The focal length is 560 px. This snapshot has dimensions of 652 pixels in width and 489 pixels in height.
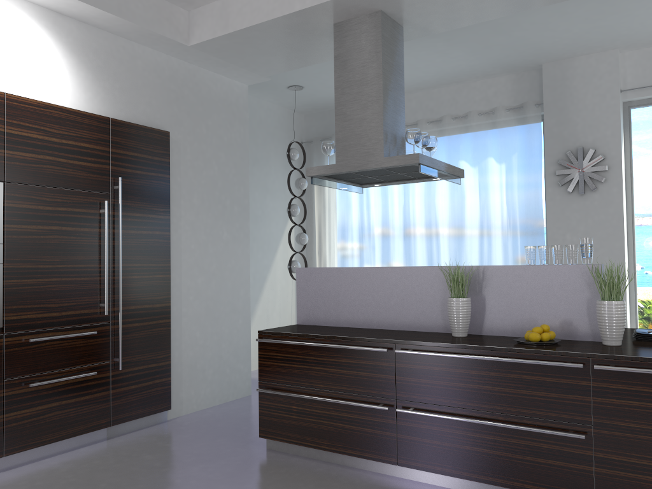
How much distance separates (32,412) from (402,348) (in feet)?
8.34

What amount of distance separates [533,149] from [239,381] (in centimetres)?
406

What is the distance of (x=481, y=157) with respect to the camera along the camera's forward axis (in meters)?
6.67

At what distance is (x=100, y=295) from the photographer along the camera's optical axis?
14.1 feet

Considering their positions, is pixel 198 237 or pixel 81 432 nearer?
pixel 81 432

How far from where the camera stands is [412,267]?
392cm

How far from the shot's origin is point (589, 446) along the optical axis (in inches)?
112

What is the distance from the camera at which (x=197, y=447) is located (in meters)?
4.12

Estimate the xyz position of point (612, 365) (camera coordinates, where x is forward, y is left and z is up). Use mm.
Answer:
(2801, -1420, -599)

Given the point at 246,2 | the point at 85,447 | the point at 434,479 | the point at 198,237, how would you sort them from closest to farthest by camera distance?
the point at 434,479 < the point at 85,447 < the point at 246,2 < the point at 198,237

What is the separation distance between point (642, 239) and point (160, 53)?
5.12m

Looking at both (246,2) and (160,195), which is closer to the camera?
(246,2)

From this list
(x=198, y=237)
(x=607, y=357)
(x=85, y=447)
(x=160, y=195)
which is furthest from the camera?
(x=198, y=237)

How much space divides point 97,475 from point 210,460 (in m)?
0.71

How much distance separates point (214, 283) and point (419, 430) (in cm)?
271

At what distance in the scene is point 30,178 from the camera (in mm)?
3881

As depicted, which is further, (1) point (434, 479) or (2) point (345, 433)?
(2) point (345, 433)

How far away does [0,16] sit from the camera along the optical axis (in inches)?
150

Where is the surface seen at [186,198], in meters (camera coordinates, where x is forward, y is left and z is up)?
(5.14, 1.27, 0.42)

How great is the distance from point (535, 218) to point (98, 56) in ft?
15.3

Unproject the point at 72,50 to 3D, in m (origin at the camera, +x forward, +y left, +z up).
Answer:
(4.24, 1.90, 1.46)

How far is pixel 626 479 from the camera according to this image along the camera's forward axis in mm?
2756

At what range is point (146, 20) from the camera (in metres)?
4.45
